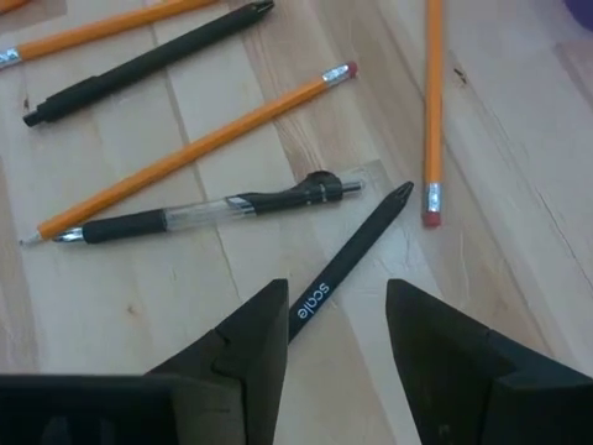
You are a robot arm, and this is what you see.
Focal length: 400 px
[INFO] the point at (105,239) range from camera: 19 centimeters
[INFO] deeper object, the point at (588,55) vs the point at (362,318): The point at (588,55)
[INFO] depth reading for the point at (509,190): 19 centimeters
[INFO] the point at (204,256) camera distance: 19 centimeters
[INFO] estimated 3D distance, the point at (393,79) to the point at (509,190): 8 centimeters
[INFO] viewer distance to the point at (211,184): 20 centimeters
